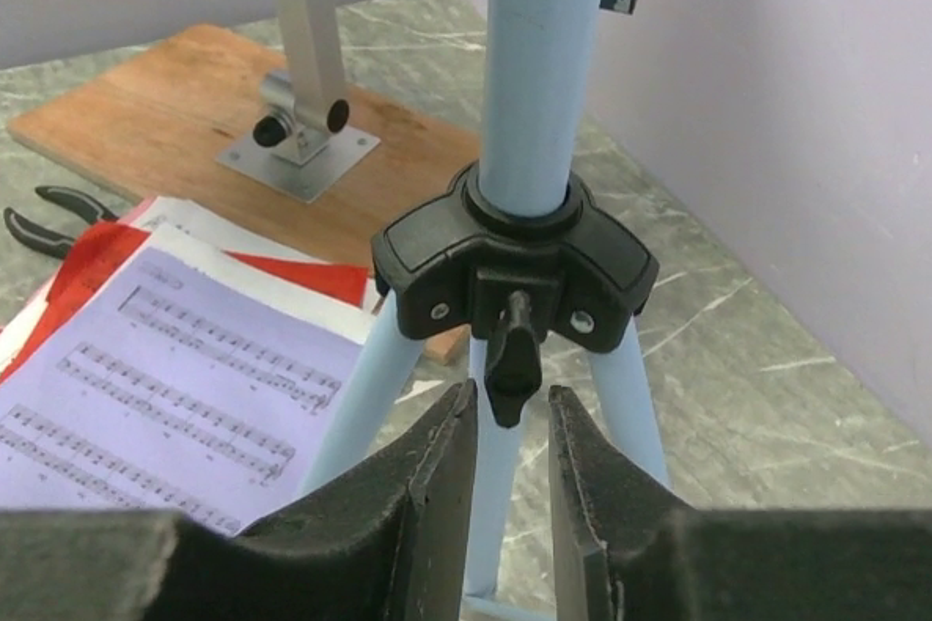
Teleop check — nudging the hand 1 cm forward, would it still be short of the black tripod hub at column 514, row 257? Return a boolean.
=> True
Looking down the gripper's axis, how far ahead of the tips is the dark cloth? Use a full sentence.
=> I can't answer that: there isn't a dark cloth in the photo.
